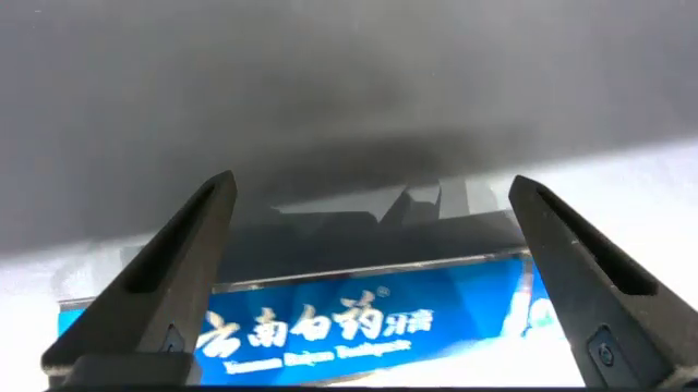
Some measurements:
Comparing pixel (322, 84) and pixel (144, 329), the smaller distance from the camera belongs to pixel (144, 329).
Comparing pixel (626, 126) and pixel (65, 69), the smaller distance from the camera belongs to pixel (65, 69).
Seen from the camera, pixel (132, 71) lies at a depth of 16.3 centimetres.
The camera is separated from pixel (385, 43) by 17.9 centimetres.
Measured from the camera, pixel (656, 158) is 18.3 centimetres away.
